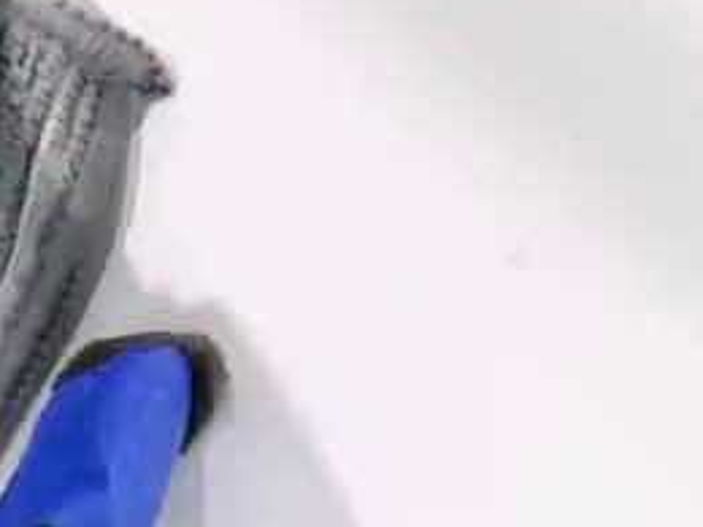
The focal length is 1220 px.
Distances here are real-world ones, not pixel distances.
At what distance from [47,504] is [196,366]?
0.099 feet

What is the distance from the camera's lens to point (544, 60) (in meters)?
0.11

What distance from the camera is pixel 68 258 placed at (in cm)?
12.7

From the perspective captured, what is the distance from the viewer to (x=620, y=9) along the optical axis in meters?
0.11

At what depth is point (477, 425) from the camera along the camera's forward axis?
0.12 m

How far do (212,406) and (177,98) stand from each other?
0.03 m

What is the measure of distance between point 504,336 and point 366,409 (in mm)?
17

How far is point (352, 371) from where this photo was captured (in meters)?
0.12

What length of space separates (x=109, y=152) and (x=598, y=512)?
60 millimetres

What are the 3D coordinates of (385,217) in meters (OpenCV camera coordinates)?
(0.003, -0.004, 0.119)

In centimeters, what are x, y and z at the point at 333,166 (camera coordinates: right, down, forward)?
(-0.2, -1.0, 11.9)

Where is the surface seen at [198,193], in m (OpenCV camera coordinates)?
(-0.016, -0.007, 0.125)

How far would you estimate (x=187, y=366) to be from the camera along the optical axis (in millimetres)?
131

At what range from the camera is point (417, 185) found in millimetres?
117

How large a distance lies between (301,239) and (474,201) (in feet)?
0.06

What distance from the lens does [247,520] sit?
0.13 metres

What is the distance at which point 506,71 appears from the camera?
0.11 meters

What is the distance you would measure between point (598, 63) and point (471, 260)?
0.072 ft
